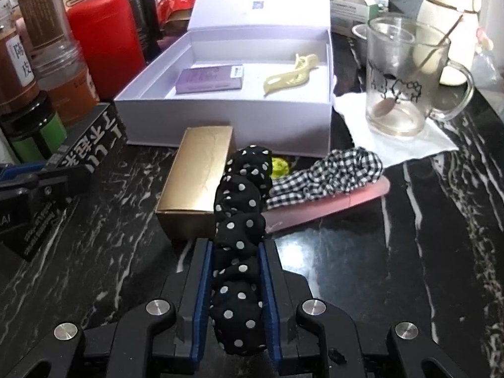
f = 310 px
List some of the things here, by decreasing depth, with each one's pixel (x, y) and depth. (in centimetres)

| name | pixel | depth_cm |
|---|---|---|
| small purple box | [216, 78] | 39.4 |
| yellow hair clip | [297, 77] | 38.6 |
| spice jar | [61, 69] | 32.4 |
| glass mug | [406, 59] | 22.6 |
| black white checkered scrunchie | [347, 170] | 21.4 |
| gold box | [184, 208] | 20.6 |

